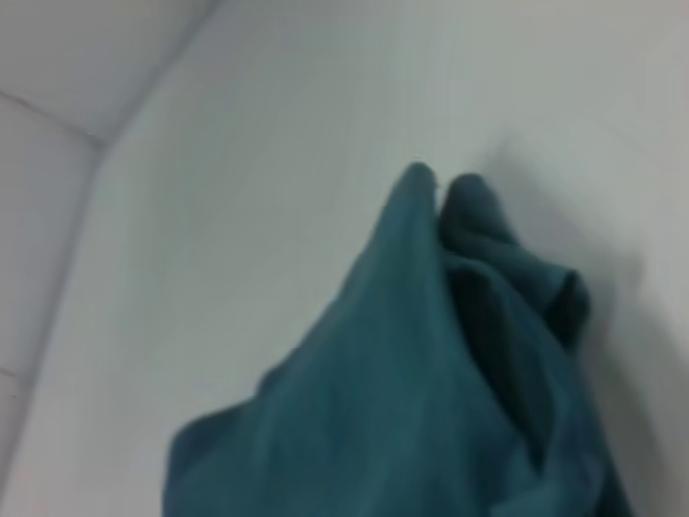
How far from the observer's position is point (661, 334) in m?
0.314

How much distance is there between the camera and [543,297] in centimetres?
34.5

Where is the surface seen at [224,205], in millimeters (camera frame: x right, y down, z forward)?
(-102, -46, 762)

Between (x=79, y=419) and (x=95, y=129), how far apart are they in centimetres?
54.8

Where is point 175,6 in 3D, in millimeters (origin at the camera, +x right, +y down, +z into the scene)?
(-205, -306, 1097)

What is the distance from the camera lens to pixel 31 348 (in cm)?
108.4

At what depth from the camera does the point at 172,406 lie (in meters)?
0.663

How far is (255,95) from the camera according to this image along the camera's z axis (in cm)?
82.1

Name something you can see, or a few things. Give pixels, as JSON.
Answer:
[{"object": "shirt", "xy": [420, 470]}]

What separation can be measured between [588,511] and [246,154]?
53.9cm

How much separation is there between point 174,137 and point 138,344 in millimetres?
300

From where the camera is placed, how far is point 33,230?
1.162 m

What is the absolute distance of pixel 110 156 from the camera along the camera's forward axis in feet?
4.148

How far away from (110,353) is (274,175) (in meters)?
0.284

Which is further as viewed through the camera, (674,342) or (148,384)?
(148,384)

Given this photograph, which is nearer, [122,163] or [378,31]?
[378,31]

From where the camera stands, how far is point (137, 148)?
45.02 inches

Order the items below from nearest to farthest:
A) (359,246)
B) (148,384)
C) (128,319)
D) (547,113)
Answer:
(547,113) → (359,246) → (148,384) → (128,319)
